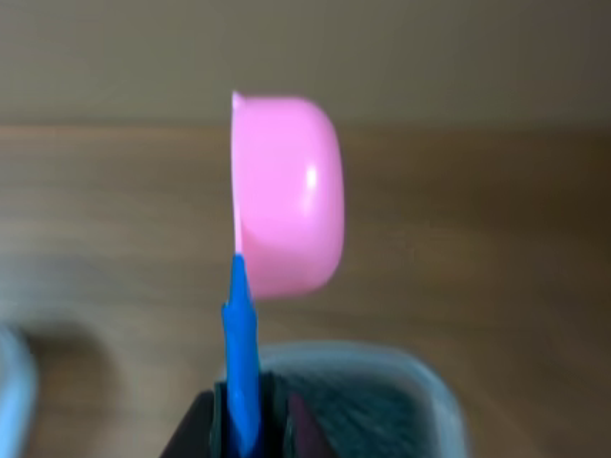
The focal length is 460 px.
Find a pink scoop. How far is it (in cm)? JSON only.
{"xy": [289, 181], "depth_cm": 13.2}
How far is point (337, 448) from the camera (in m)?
0.337
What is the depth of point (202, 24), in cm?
43.7
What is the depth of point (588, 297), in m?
0.423
